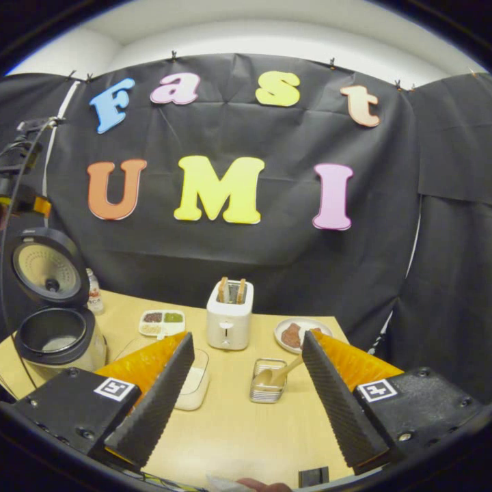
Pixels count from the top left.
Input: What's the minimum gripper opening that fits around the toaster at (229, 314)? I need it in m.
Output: approx. 0.117 meters
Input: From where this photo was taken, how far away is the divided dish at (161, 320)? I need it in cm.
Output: approx. 70.8 centimeters
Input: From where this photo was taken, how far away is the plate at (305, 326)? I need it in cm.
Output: approx. 73.2 centimeters
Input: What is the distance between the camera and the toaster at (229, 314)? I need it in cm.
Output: approx. 56.7 centimeters
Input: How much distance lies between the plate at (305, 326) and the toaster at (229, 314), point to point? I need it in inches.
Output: approx. 12.7 inches
